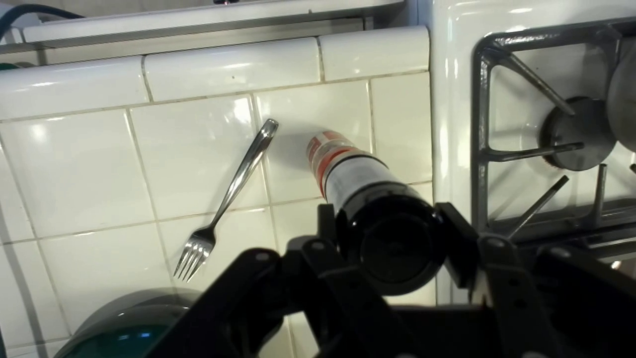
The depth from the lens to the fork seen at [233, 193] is 351 mm.
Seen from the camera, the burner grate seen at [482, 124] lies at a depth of 372 mm.
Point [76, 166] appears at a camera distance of 334 mm.
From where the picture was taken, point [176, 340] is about 83 mm away.
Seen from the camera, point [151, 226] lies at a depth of 357 mm.
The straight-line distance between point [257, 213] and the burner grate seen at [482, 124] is 246 mm.
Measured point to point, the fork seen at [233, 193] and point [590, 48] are 400 mm apart.
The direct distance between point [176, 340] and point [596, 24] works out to 454 mm.
